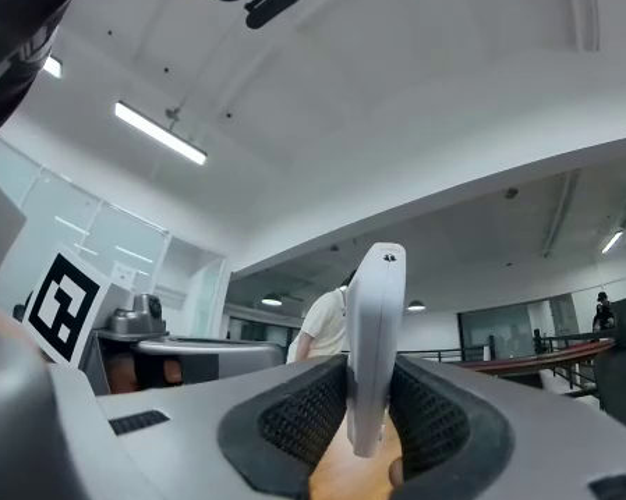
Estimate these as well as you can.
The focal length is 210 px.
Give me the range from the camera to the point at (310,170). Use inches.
about 126.8 in
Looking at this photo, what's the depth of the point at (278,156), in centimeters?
about 362.7 cm
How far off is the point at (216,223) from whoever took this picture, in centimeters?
about 407.4 cm
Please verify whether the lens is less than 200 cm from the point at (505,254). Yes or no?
no
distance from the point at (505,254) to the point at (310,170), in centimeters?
about 579.1 cm
